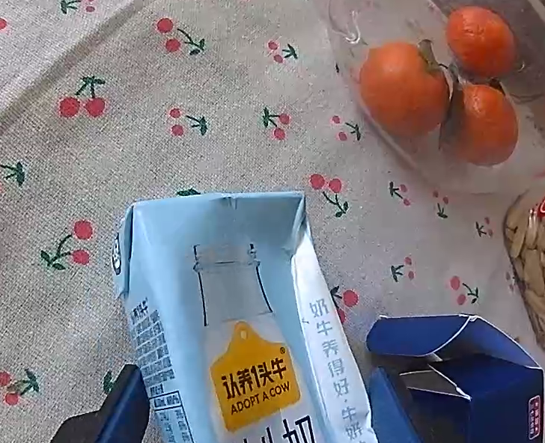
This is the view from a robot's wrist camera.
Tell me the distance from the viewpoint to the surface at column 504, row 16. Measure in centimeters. 13.3
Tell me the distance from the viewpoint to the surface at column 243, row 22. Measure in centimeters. 17.0
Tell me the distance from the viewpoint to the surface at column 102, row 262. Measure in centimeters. 13.0
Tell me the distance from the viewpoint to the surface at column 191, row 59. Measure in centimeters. 15.6
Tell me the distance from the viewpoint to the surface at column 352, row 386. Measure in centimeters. 11.7
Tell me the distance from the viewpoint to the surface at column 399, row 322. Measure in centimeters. 15.4
